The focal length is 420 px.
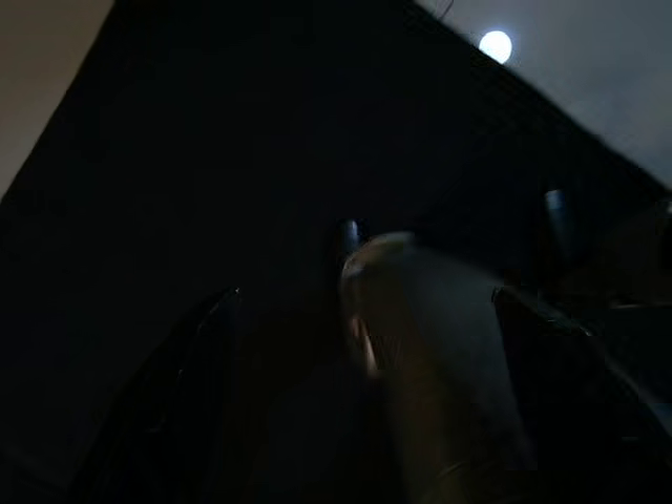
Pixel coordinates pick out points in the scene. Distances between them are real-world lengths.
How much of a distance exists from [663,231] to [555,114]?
37.4cm

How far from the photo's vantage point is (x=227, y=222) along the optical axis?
0.618 m

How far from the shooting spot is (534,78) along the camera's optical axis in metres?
0.626

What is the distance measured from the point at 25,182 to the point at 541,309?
704 millimetres

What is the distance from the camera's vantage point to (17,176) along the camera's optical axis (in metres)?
0.591

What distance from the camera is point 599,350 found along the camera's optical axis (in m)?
0.078

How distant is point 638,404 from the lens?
0.068 metres

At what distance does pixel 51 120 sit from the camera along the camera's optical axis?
1.923 ft

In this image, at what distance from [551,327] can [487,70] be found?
2.096 ft

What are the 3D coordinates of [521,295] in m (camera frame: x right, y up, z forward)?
(0.044, -0.010, 0.099)

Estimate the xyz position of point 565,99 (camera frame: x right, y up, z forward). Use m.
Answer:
(0.343, 0.230, 0.622)

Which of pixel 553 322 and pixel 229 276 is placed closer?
pixel 553 322

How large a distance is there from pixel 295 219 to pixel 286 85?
19.8 cm

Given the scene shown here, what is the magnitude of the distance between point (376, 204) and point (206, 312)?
0.551 meters

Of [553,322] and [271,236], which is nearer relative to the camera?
[553,322]

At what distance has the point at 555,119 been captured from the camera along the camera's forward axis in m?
0.636

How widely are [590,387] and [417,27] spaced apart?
2.147ft

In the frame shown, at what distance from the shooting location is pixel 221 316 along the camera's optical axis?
0.096 meters

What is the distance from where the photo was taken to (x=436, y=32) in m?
0.618

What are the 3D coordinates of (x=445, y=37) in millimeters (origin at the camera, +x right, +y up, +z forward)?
(163, 320, 619)
